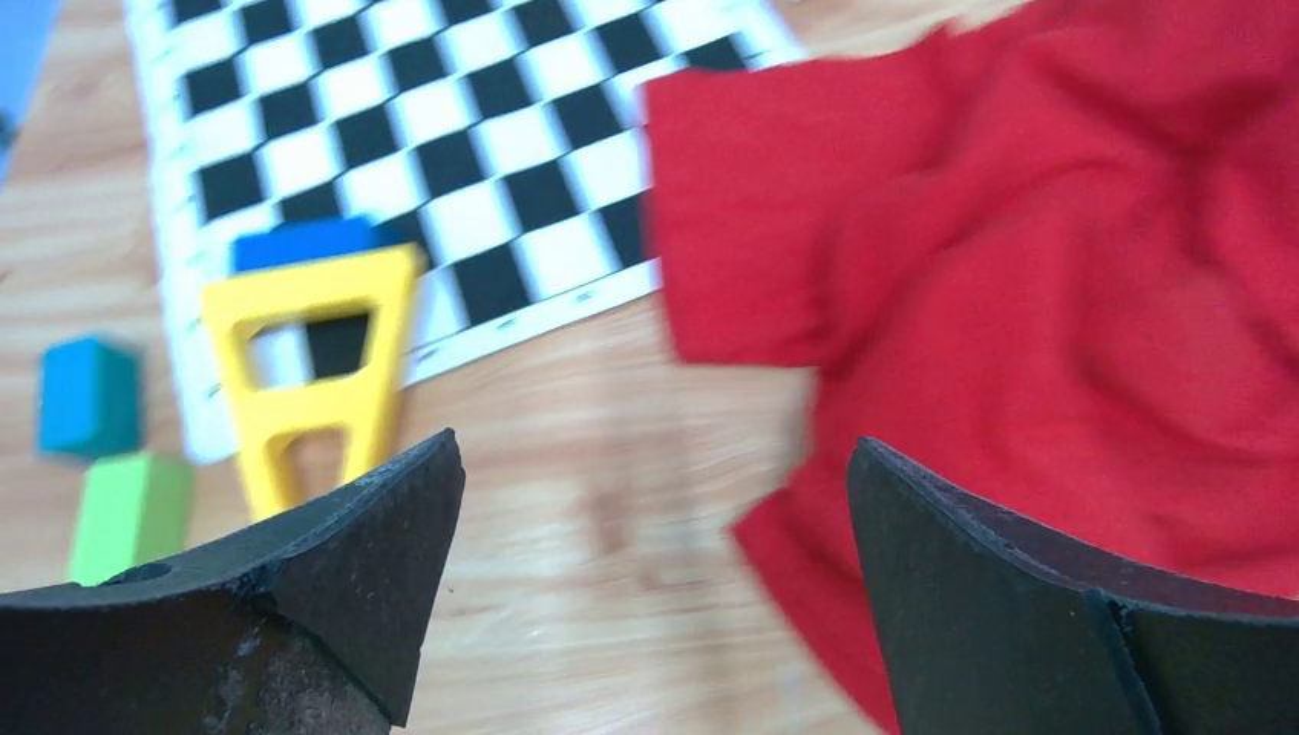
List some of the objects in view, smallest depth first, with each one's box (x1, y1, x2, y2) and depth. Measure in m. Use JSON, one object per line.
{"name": "red cloth", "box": [646, 0, 1299, 732], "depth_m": 0.231}
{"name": "green block", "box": [69, 452, 193, 586], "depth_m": 0.261}
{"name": "blue block", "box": [37, 335, 144, 461], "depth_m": 0.279}
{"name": "yellow plastic letter A", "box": [201, 243, 421, 522], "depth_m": 0.282}
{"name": "blue block", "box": [233, 217, 381, 273], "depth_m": 0.289}
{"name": "black and white checkerboard", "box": [126, 0, 801, 461], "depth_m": 0.341}

